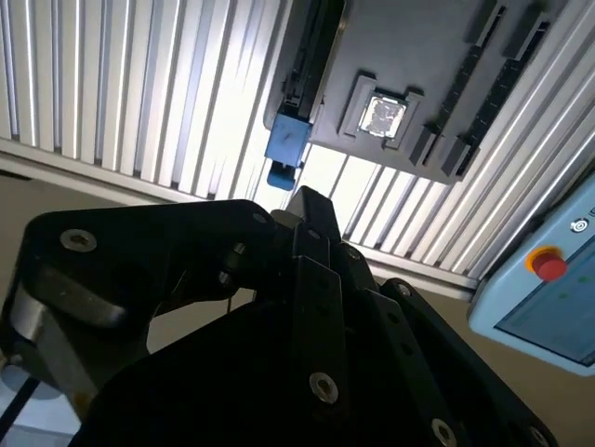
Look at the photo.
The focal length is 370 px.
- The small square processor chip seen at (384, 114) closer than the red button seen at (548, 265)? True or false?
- True
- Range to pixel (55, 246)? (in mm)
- About 69 millimeters
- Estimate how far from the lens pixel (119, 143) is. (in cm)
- About 37.0 centimeters
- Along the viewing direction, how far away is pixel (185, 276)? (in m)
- About 0.095 meters
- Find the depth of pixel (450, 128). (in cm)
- About 34.0 centimeters
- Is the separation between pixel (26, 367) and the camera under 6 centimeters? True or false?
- False
